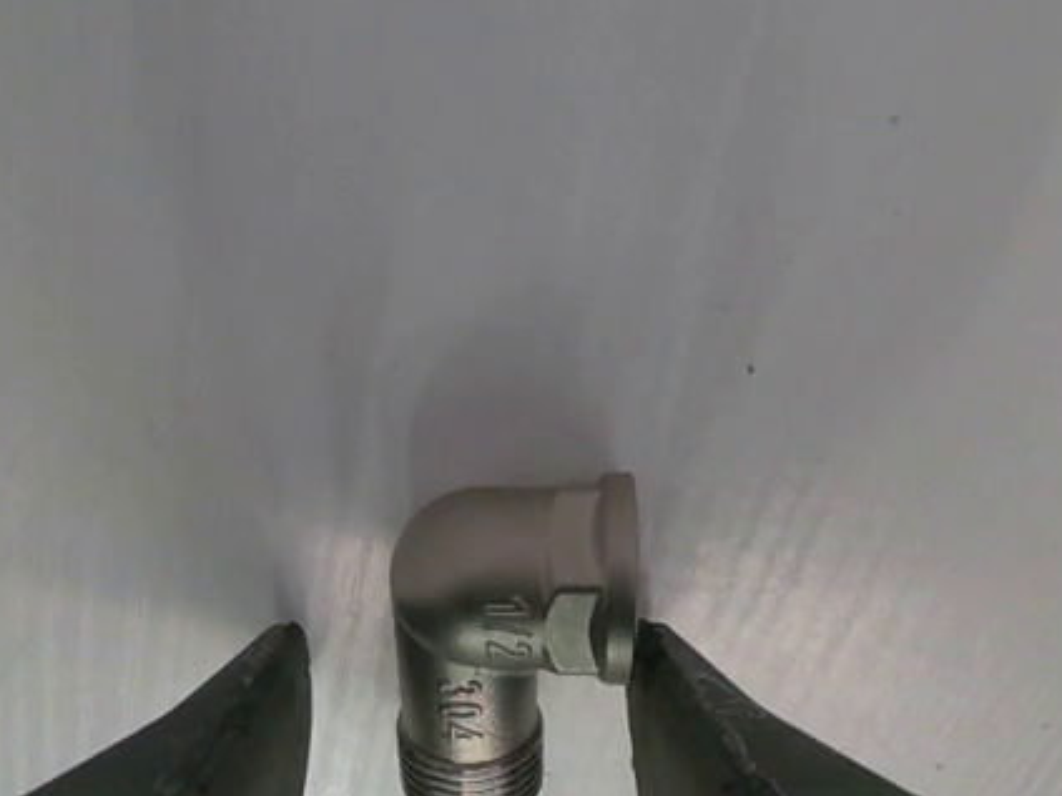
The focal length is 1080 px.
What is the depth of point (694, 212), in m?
0.12
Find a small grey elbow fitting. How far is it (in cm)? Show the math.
Pixel: (515, 556)
Edge pixels: (397, 656), (630, 646)
Size in pixels = sqrt((630 - 397)**2 + (656 - 646)**2) = 233 px
Real size ~ 3.0 cm
Distance = focal length * real size / size in pixels = 1080 * 3.0 / 233 = 13.9 cm
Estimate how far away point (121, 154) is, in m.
0.12
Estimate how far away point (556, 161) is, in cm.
12.0
